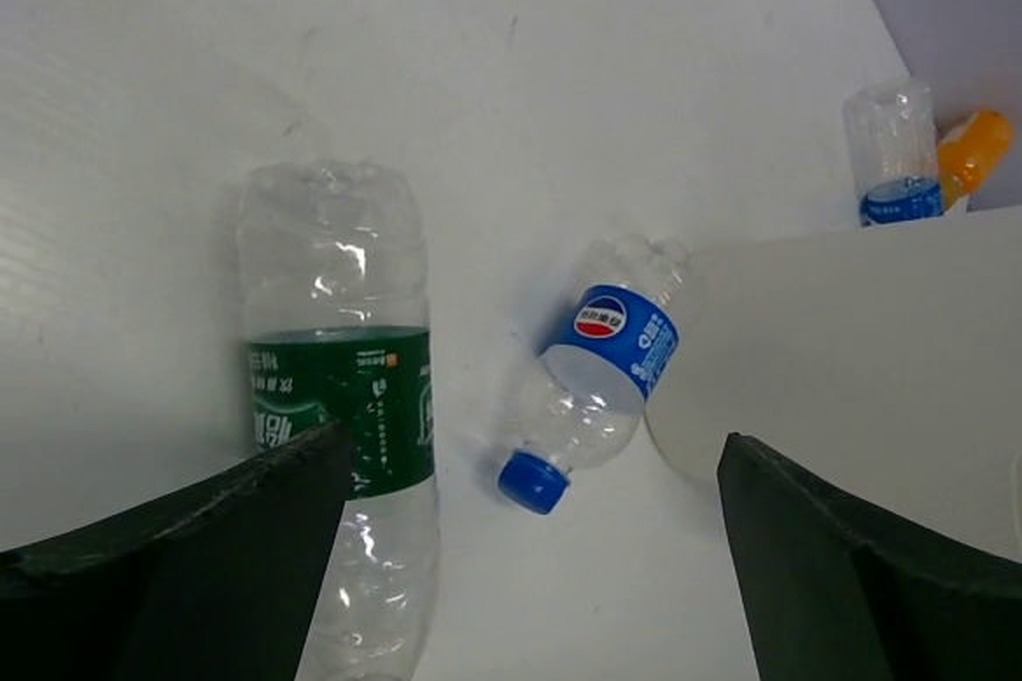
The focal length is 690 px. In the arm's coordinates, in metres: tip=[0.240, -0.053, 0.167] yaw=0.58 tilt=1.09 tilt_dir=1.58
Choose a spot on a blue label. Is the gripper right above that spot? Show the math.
Blue label: pixel (616, 324)
Going straight down, the gripper lands at: (310, 409)
Gap right in the picture ≈ 0.157 m
Gap up in the picture ≈ 0.030 m
Picture right, in the arm's axes = (cos(yaw), sin(yaw)) = (cos(0.58), sin(0.58)) = (0.836, 0.548)
Picture up, in the arm's axes = (-sin(yaw), cos(yaw)) = (-0.548, 0.836)
Move = gap right × picture right + gap up × picture up = 0.157 × (0.836, 0.548) + 0.030 × (-0.548, 0.836) = (0.115, 0.111) m
New position = tip + move = (0.240, -0.053) + (0.115, 0.111) = (0.355, 0.058) m
Distance to move = √(0.115² + 0.111²) = 0.160 m
Lined up (within 0.02 m)? 0.160 ≥ 0.02, so no
